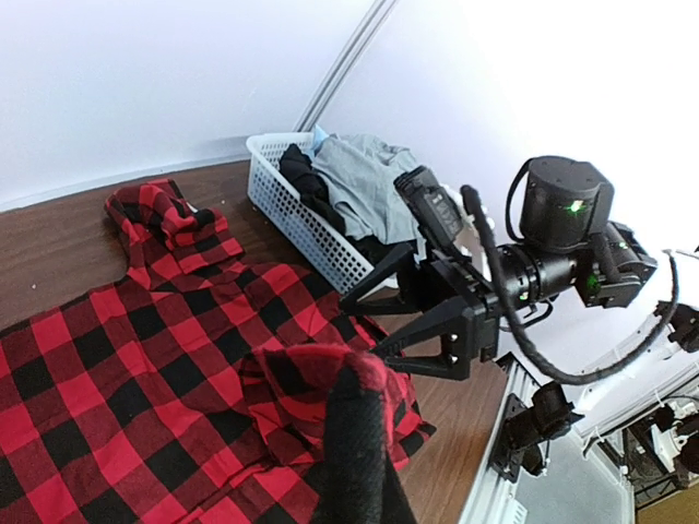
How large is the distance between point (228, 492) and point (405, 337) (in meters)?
0.23

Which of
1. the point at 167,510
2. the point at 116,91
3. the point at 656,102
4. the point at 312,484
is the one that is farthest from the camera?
the point at 656,102

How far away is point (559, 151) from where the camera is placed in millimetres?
592

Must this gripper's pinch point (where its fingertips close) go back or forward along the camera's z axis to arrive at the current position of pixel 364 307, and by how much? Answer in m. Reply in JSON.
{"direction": "forward", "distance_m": 0.220}

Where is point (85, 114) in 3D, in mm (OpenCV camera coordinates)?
(-369, -215, 370)

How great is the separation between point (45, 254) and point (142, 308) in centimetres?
14.9

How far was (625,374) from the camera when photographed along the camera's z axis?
437 mm

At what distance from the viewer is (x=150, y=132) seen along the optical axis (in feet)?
1.61

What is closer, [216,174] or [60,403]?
[60,403]

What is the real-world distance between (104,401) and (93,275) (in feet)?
0.52

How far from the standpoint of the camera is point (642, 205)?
1.759ft

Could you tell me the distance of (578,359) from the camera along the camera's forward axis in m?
0.70

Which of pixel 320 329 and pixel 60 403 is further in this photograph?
pixel 320 329

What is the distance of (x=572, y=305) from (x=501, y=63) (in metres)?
0.51

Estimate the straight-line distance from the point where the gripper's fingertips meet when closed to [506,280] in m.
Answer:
0.21

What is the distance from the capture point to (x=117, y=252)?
402mm

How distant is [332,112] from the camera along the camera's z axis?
802mm

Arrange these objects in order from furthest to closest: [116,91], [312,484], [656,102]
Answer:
[656,102], [116,91], [312,484]

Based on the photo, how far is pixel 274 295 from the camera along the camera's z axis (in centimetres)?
48.7

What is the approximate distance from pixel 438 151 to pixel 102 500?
2.524 feet

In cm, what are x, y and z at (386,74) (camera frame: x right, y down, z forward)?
(5.9, -42.7, 71.0)

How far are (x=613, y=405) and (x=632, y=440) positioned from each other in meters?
0.48

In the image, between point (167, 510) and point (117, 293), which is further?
point (117, 293)

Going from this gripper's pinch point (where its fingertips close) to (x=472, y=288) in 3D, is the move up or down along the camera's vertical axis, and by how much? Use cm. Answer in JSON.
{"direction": "up", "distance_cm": 4.2}

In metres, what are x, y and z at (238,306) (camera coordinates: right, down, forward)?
(-0.157, 0.043, 0.462)

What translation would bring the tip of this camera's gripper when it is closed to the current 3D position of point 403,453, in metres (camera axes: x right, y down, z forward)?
(0.056, 0.179, 0.339)

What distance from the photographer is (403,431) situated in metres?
0.46
